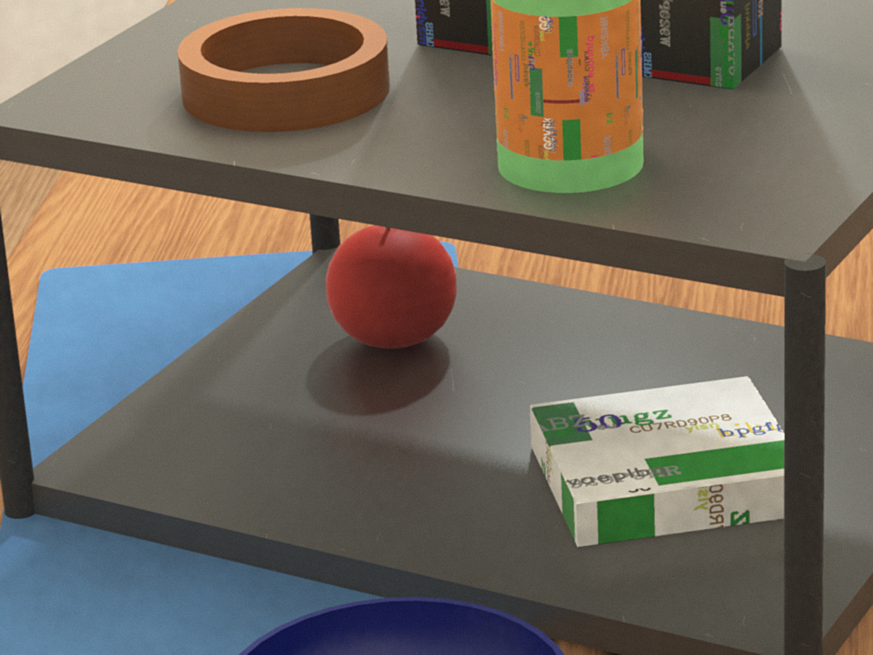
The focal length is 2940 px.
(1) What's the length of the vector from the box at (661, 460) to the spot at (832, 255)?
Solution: 0.7 ft
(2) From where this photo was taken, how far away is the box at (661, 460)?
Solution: 4.5 ft
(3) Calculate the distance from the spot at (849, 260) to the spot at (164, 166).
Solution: 1.7 ft
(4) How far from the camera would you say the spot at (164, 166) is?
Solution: 4.3 ft
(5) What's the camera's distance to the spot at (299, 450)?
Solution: 4.8 ft
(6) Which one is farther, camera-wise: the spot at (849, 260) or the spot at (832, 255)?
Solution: the spot at (849, 260)
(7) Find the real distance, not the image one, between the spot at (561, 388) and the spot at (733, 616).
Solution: 0.8 ft
